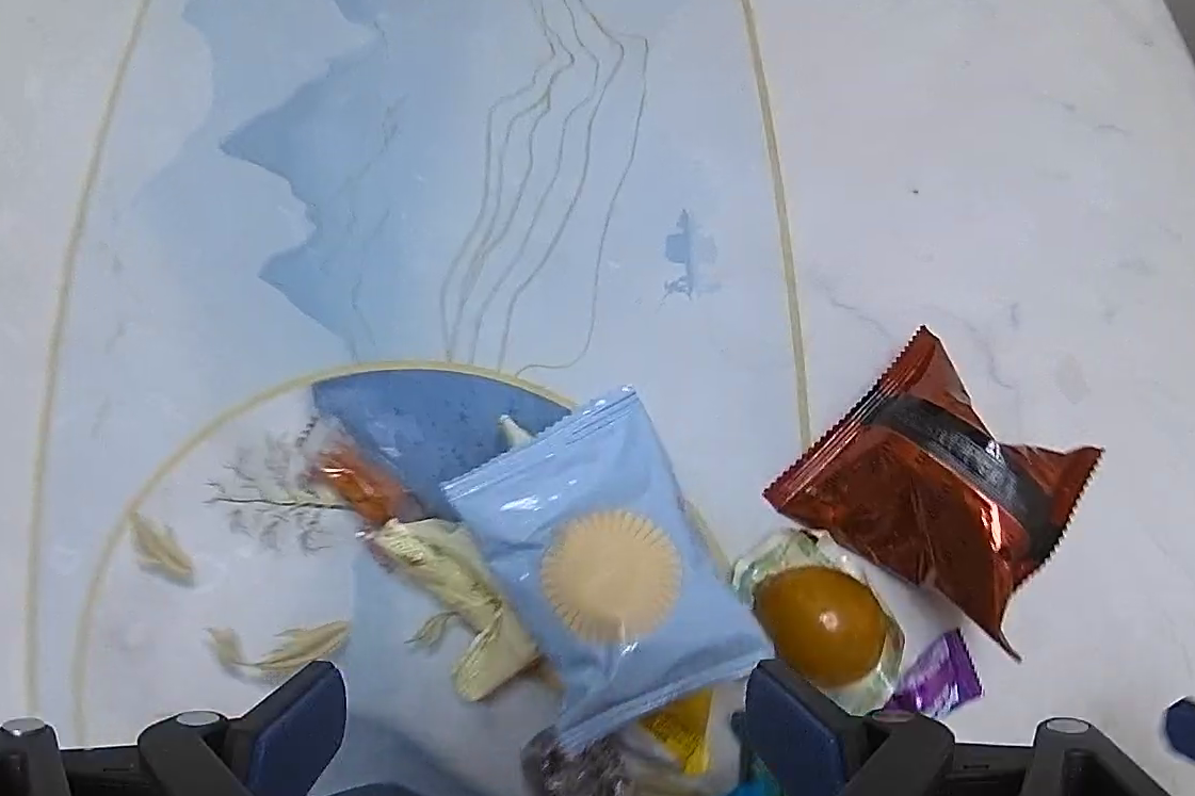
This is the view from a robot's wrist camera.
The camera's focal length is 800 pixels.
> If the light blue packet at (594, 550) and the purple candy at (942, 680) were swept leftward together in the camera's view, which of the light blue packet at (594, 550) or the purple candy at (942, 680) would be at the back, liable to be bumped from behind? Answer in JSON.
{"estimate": "the purple candy"}
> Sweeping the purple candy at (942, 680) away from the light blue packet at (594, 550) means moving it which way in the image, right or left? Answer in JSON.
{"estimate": "right"}
